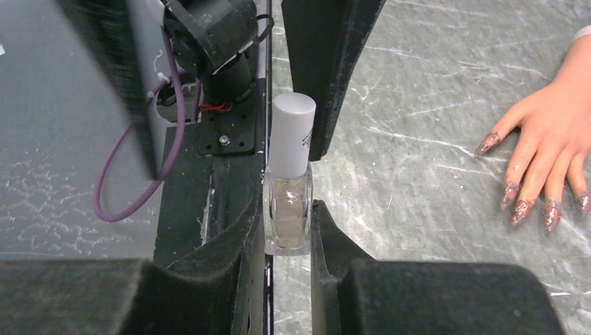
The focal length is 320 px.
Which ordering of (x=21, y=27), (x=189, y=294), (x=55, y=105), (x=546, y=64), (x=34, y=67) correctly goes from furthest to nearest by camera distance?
(x=21, y=27) > (x=34, y=67) > (x=55, y=105) > (x=546, y=64) > (x=189, y=294)

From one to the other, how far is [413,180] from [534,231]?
12.6 centimetres

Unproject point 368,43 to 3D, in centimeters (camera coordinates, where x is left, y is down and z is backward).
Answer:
(-10.3, -17.6, -45.0)

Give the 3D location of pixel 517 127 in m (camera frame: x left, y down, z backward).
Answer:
(-0.259, -0.047, -0.366)

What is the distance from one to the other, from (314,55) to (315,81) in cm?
1.0

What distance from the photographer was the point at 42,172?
0.407 metres

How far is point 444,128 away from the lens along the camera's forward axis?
1.238ft

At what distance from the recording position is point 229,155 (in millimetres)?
387

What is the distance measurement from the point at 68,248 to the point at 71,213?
4.2cm

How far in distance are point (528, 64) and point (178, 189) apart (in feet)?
1.535

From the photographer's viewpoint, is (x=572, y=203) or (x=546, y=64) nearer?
(x=572, y=203)

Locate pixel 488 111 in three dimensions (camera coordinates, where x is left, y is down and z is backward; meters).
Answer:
(-0.234, -0.068, -0.381)

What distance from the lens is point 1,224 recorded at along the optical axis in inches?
15.00

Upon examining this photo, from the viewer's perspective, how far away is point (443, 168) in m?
0.355

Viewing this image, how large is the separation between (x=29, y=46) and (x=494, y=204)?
70.1 centimetres

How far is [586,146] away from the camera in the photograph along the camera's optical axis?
12.81 inches

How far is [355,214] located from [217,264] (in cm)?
28.2

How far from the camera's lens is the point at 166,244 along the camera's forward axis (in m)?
0.346

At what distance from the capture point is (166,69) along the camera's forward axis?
1.508 ft

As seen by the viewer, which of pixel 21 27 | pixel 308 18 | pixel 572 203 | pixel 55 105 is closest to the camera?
pixel 308 18

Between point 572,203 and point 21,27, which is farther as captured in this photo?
point 21,27

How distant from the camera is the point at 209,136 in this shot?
39.7 cm

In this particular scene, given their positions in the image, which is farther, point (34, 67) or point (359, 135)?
point (34, 67)
